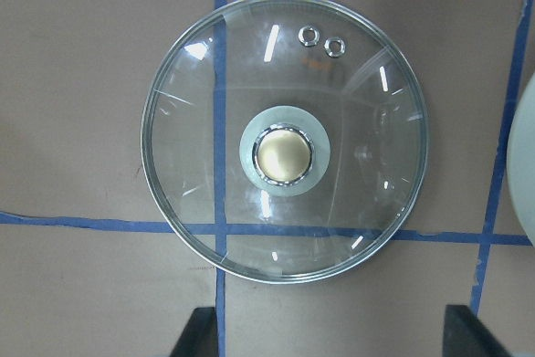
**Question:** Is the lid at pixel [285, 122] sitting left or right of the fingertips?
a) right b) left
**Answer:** b

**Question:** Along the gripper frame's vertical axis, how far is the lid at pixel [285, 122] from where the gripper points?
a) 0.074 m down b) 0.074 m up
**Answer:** b

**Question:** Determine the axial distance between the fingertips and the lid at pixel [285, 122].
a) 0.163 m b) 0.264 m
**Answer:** a

